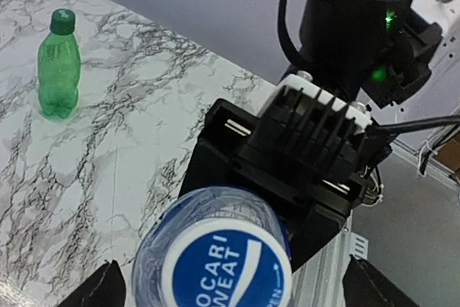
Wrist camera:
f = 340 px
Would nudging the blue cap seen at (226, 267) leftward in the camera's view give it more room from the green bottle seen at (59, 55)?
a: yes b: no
b
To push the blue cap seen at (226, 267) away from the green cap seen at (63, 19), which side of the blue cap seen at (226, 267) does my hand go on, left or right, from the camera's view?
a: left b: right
a
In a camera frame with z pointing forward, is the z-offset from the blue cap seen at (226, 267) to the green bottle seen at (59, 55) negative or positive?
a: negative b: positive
b
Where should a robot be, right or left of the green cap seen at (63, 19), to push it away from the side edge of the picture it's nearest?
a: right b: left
b
